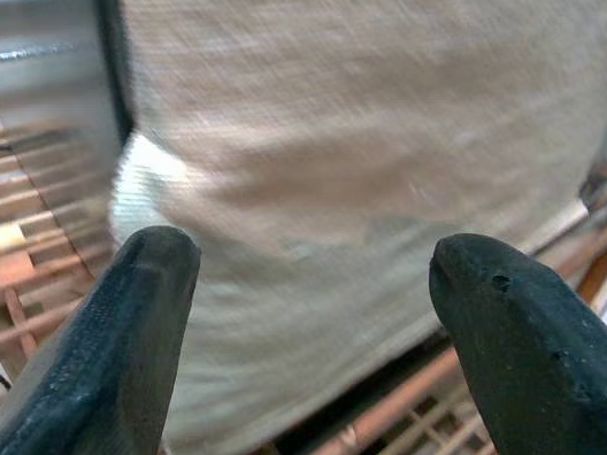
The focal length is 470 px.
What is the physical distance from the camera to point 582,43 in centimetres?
21.8

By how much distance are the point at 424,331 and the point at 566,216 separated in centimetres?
16.6

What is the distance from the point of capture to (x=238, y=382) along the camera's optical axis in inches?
7.03

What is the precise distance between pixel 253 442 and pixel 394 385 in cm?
10.1

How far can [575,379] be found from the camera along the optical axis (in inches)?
2.36

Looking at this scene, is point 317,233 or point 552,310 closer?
point 552,310

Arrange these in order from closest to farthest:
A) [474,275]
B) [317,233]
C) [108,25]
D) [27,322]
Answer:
1. [474,275]
2. [108,25]
3. [317,233]
4. [27,322]

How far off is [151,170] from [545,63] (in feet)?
0.578

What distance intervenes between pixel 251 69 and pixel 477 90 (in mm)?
102

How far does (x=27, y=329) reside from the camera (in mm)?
271

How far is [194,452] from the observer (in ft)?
0.619

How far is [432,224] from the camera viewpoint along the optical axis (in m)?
0.207

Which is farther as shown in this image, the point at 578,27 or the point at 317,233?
the point at 578,27

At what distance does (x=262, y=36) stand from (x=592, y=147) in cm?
28.6

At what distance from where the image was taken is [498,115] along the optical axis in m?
0.196

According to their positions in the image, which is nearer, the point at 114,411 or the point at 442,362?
the point at 114,411

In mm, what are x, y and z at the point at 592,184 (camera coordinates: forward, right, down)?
(372, 226, -34)

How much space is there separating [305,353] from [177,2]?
139mm

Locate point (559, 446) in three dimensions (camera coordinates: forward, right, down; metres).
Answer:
(0.064, 0.034, 0.029)

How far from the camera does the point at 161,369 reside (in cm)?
7.5

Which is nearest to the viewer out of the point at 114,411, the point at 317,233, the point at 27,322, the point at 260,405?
the point at 114,411

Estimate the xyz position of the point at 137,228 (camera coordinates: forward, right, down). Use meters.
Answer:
(0.127, -0.046, 0.000)

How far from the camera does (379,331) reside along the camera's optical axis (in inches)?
8.80
